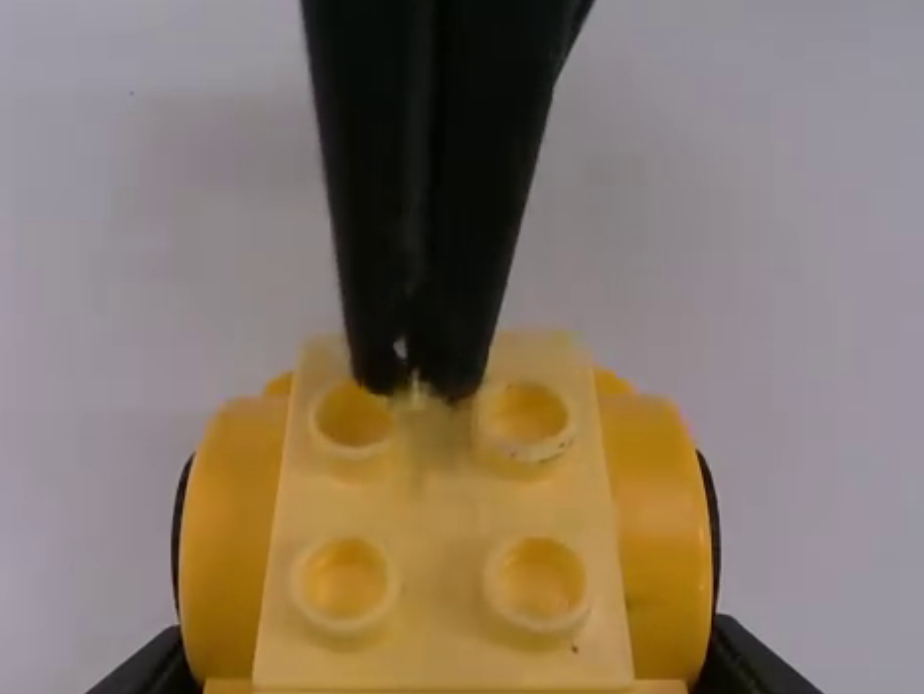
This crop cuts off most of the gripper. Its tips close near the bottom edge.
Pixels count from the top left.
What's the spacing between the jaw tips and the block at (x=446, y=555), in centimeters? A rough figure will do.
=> 4 centimeters
